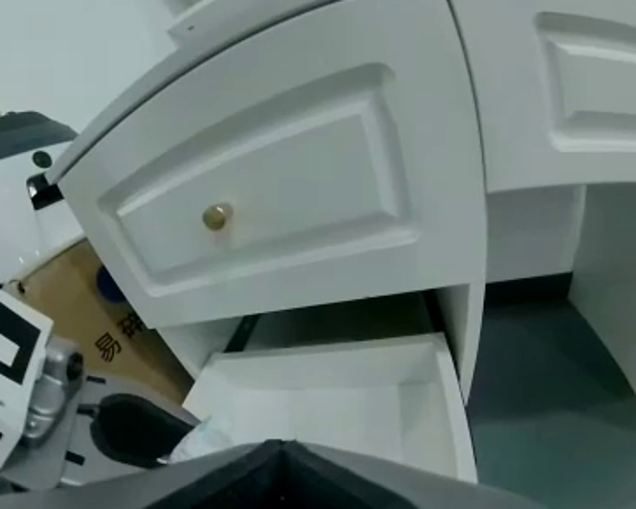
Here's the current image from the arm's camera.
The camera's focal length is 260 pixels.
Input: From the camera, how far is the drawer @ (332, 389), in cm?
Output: 35.4cm
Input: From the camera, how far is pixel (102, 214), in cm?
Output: 23.0cm
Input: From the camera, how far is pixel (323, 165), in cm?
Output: 19.0cm
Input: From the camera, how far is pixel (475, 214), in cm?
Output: 18.6cm
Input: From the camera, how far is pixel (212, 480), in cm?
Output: 5.2cm
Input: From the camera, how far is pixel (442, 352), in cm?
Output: 27.6cm
